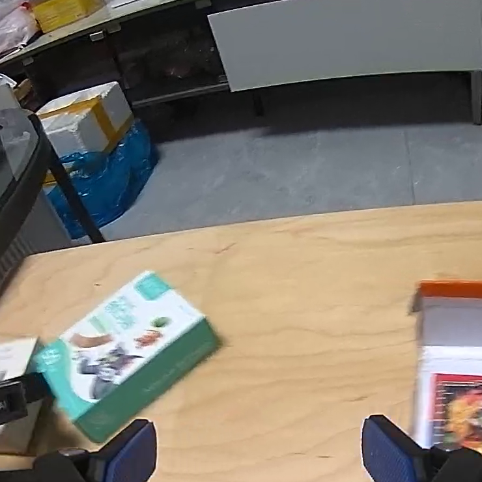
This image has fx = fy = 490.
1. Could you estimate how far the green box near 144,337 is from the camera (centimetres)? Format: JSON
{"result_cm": 27.9}
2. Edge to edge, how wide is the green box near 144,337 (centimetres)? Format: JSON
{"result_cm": 9.8}
